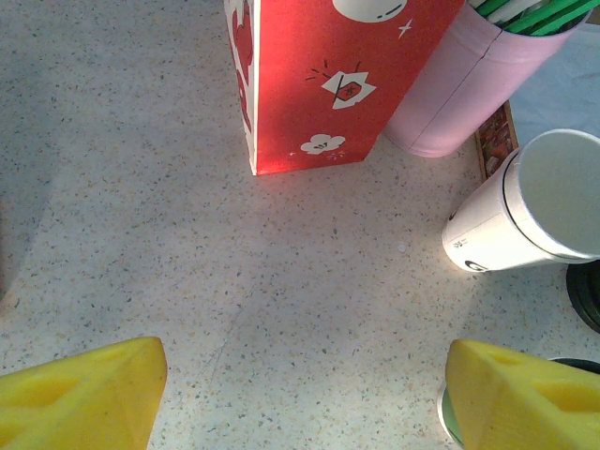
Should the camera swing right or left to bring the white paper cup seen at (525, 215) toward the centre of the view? Right
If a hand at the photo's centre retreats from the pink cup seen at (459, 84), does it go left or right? Left
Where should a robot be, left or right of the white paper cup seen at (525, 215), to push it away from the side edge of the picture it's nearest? Right
